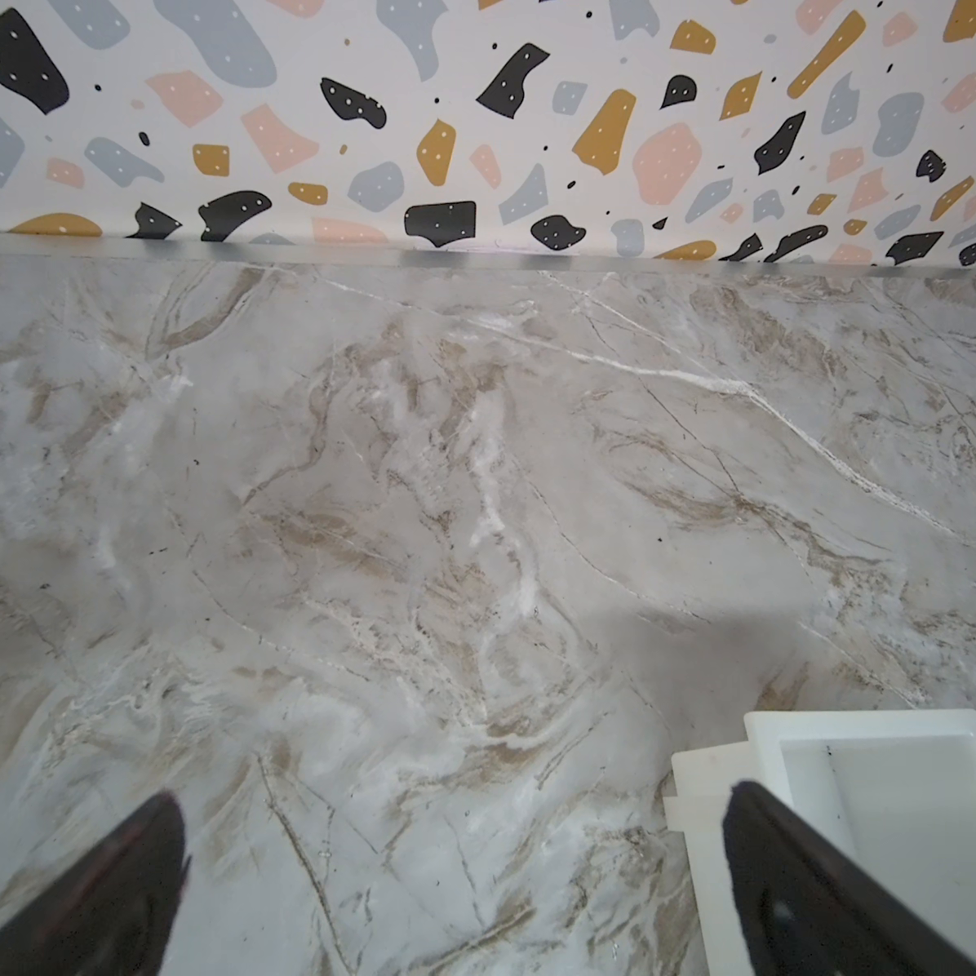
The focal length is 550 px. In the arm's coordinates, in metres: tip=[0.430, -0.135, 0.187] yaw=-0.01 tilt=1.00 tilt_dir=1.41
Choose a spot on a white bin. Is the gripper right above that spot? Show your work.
White bin: at (894, 780)
Where the gripper would land: (368, 817)
Offset right in the image ≈ 0.254 m
Offset up in the image ≈ 0.015 m
Image right, in the arm's axes = (cos(yaw), sin(yaw)) = (cos(-0.01), sin(-0.01)) = (1.000, -0.010)
Image up, in the arm's axes = (-sin(yaw), cos(yaw)) = (0.010, 1.000)
Move = offset right × image right + offset up × image up = 0.254 × (1.000, -0.010) + 0.015 × (0.010, 1.000) = (0.254, 0.012) m
Target = tip + move = (0.430, -0.135) + (0.254, 0.012) = (0.684, -0.123) m
Distance to move = √(0.254² + 0.012²) = 0.254 m
Lined up (within 0.02 m)? 0.254 ≥ 0.02, so no
